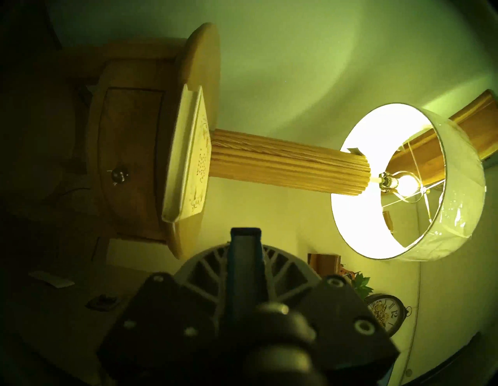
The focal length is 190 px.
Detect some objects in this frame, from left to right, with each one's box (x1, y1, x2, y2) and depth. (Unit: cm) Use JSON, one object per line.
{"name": "white book", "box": [162, 85, 211, 223], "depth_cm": 17.3}
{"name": "brown wooden box", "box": [308, 254, 341, 277], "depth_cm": 116.8}
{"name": "green plant", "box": [351, 272, 373, 300], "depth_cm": 113.6}
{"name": "round wall clock", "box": [365, 294, 409, 337], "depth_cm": 123.3}

